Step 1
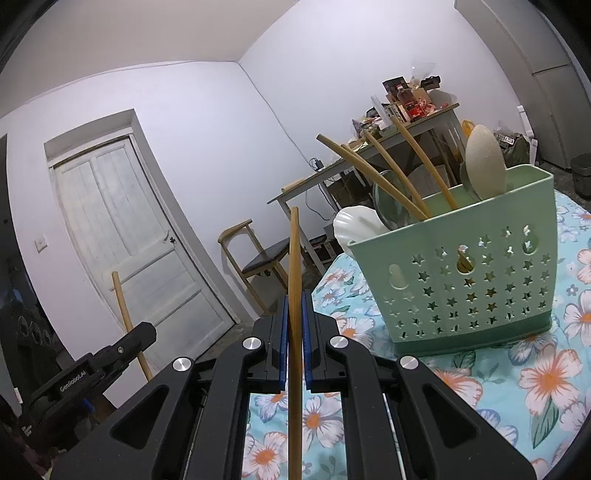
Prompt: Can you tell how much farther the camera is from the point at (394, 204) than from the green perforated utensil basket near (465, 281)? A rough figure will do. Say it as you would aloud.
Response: Seven centimetres

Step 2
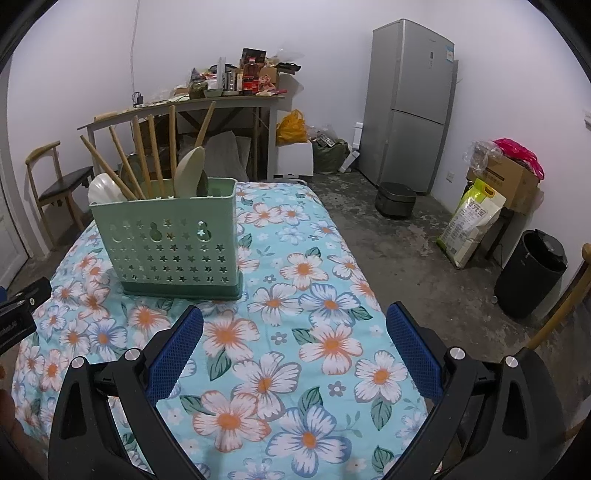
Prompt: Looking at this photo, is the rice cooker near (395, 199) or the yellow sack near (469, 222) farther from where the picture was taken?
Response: The rice cooker

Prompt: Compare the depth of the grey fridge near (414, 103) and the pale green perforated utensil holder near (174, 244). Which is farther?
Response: The grey fridge

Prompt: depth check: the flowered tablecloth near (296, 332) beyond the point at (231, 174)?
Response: No

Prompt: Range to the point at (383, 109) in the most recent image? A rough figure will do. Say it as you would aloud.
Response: One hundred fifty-nine centimetres

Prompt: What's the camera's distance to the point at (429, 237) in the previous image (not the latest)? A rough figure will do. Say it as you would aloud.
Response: Fourteen centimetres

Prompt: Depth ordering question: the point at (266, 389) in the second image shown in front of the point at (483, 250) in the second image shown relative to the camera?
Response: Yes

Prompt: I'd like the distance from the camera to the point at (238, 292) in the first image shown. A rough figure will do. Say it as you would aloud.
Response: One hundred sixty-six centimetres

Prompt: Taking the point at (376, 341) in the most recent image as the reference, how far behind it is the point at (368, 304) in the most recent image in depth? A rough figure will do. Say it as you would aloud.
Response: Four centimetres

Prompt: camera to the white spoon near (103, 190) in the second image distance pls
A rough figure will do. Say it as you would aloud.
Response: Twenty-one centimetres

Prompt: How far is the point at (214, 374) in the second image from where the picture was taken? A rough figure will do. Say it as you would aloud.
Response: Nineteen centimetres

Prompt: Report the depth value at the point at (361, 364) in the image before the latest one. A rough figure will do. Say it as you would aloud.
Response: Six centimetres

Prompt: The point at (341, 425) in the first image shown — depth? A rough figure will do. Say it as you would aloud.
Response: Fifteen centimetres

